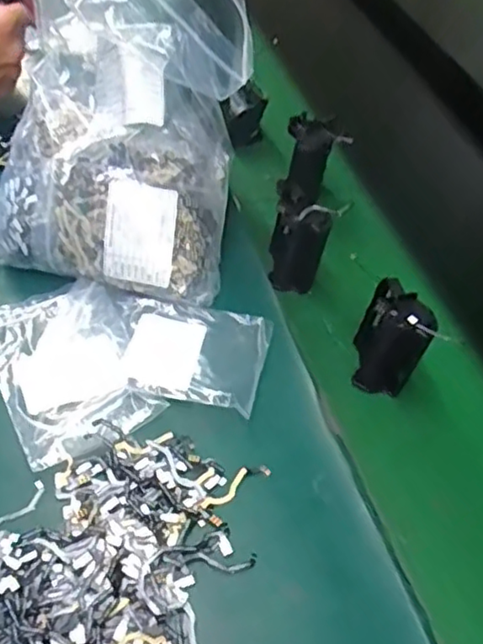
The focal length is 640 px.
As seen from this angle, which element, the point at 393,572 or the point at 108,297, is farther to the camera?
the point at 108,297

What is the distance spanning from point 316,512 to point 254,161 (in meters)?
0.370

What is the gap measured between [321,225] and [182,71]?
0.468 feet

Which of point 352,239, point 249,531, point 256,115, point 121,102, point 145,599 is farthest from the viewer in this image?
point 256,115

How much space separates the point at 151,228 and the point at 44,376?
0.427 feet

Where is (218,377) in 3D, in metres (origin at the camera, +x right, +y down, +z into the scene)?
(-0.016, 0.039, 0.438)

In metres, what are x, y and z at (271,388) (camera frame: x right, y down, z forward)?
(0.020, 0.047, 0.443)

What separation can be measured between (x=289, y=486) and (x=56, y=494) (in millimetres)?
143

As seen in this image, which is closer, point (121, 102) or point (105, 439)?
point (105, 439)

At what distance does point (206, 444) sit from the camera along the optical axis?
0.408m

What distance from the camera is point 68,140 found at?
18.95 inches

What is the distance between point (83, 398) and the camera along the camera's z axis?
1.405ft

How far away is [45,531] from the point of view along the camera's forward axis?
36.1cm

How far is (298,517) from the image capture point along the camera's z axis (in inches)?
14.97

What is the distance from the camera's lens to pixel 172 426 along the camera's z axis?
1.339 ft

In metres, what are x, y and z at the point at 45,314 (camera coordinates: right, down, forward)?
(-0.142, -0.005, 0.464)

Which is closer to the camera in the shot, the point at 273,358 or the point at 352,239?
the point at 273,358

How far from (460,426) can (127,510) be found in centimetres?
24.5

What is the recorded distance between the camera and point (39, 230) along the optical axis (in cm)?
48.0

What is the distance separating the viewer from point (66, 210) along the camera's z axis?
464 millimetres

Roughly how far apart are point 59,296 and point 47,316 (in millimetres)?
18

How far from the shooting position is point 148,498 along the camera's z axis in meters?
0.379

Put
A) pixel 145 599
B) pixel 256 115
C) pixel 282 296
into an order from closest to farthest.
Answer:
pixel 145 599 < pixel 282 296 < pixel 256 115
